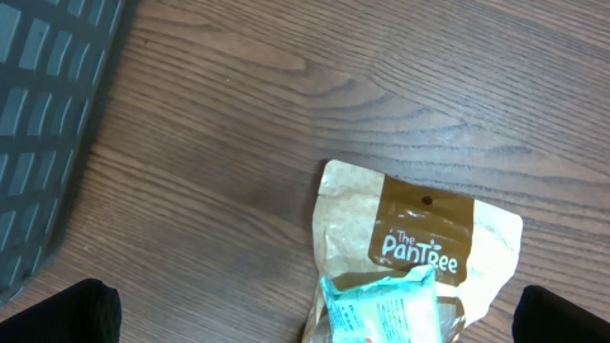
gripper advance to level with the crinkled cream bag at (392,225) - 16.3 centimeters
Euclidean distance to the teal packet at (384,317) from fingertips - 19.0 centimeters
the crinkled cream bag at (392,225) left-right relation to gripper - right
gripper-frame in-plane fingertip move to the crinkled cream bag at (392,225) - right: 5.6 centimeters / down: 9.4 centimeters
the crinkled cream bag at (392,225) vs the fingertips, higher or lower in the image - higher
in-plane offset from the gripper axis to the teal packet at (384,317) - right: 4.7 centimeters / down: 13.7 centimeters
